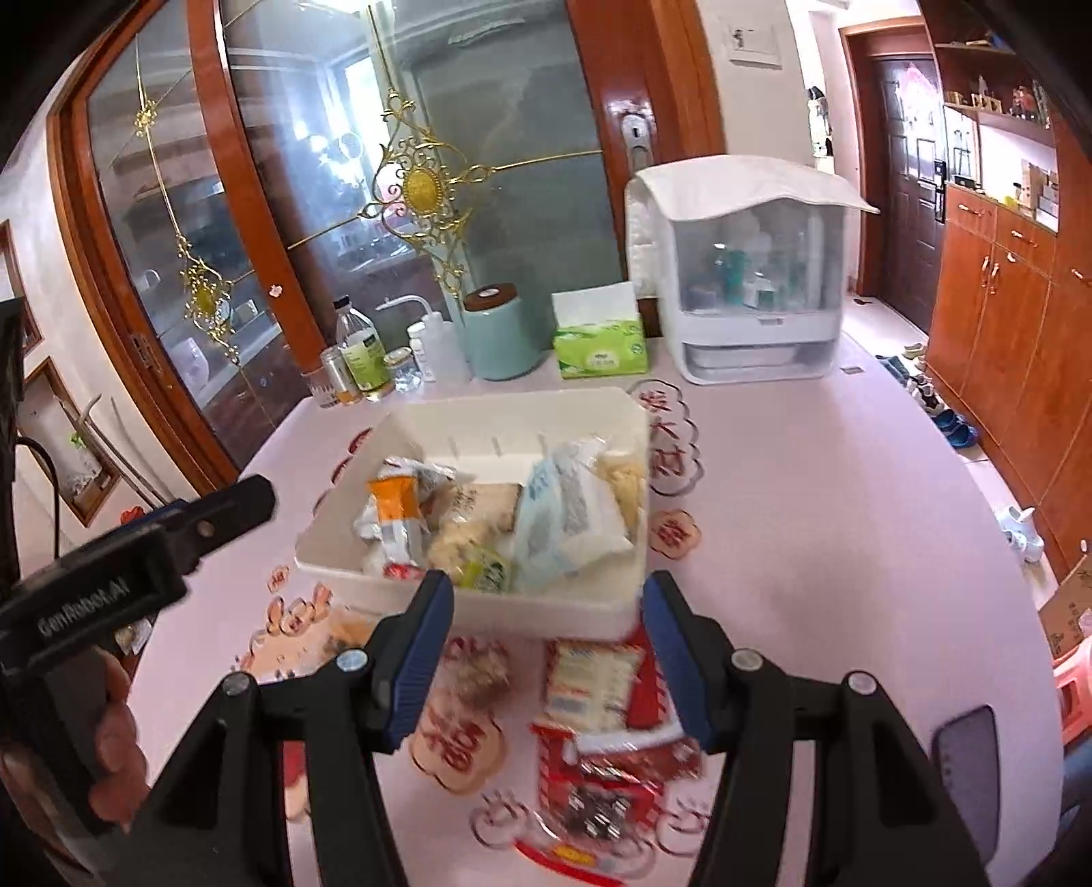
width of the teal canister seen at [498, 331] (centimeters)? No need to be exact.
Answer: About 10 cm
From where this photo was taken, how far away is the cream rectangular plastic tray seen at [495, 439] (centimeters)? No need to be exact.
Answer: About 50 cm
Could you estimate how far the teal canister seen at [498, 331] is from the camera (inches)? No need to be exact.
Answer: About 24 in
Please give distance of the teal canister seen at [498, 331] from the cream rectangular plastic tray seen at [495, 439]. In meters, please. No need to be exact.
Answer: About 0.20 m
